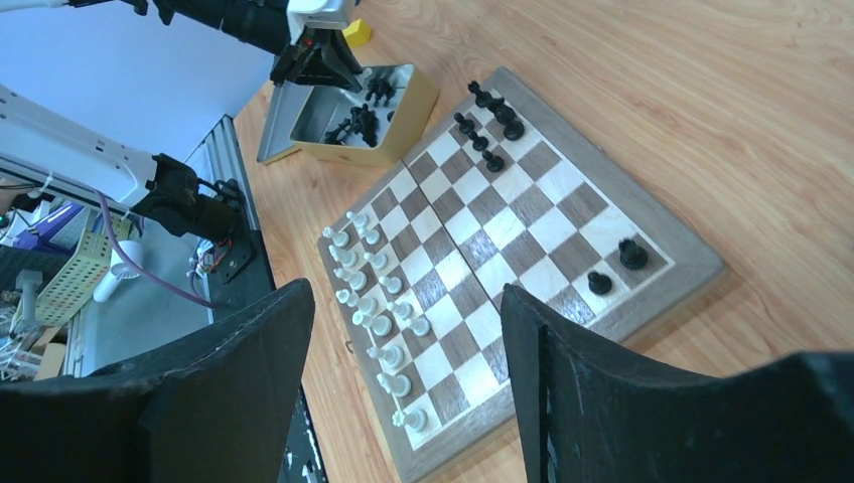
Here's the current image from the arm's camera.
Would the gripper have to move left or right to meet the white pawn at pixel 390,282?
Left, as far as I can tell.

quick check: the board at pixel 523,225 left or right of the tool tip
It's right for the board at pixel 523,225.

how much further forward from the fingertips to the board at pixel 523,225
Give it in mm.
160 millimetres along the approach axis.

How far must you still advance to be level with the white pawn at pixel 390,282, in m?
That'd be 0.151 metres.

